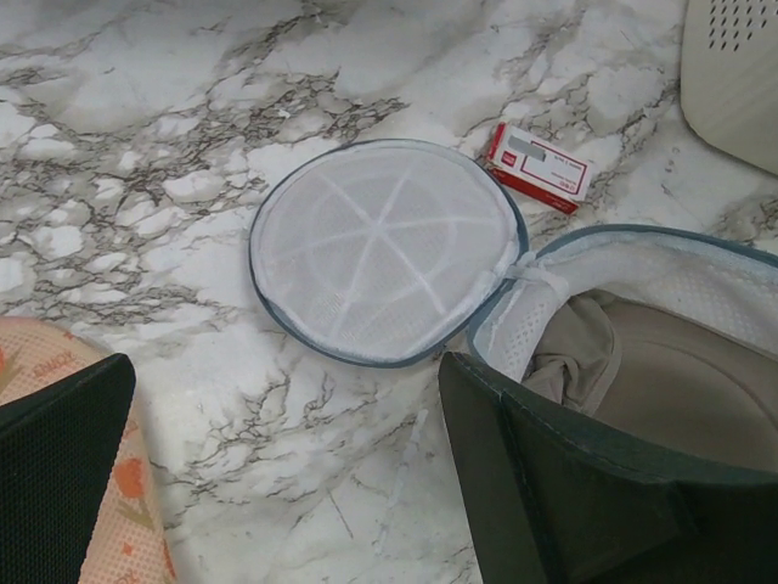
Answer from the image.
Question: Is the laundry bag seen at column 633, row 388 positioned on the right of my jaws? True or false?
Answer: true

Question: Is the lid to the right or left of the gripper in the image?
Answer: right

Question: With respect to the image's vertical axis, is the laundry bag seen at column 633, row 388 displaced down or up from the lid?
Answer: down

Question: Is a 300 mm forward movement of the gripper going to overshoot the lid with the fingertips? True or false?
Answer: true

